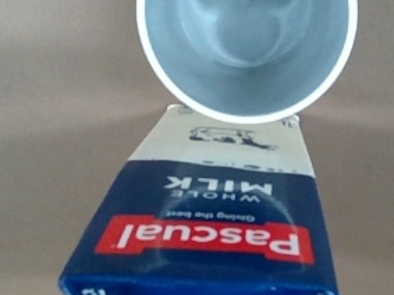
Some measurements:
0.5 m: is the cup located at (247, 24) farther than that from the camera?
no
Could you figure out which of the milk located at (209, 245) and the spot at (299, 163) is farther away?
the spot at (299, 163)
